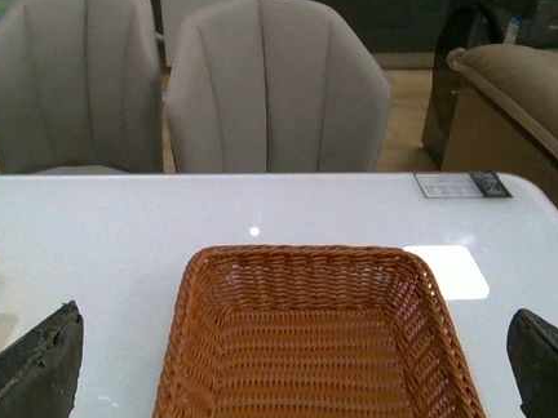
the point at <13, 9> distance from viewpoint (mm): 1080
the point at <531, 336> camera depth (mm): 95
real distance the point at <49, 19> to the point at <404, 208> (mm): 851
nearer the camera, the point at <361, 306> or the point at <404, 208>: point at <361, 306>
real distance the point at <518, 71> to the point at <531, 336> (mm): 1402
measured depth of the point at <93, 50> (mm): 1094
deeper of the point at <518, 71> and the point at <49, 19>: point at <518, 71>
